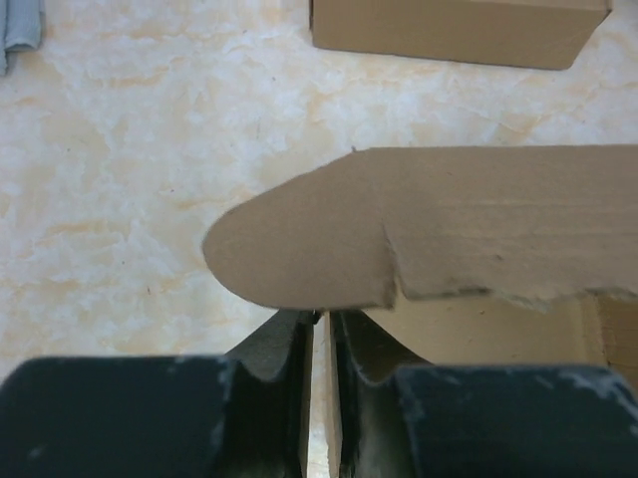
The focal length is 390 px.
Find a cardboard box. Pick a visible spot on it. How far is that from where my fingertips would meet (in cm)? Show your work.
Where the fingertips would meet: pixel (326, 289), depth ≈ 14.9 cm
Cardboard box: pixel (534, 34), depth ≈ 35.4 cm
Forward = object depth - fingertip depth = 35.4 - 14.9 = 20.5 cm
Right of the fingertips ≈ 19.3 cm
Down from the fingertips ≈ -20.8 cm
Total distance = √(forward² + right² + down²) = √(20.5² + 19.3² + (-20.8)²) = 35.0 cm
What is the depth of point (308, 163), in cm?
36.4
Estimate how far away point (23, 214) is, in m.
0.346
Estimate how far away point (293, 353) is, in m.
0.082
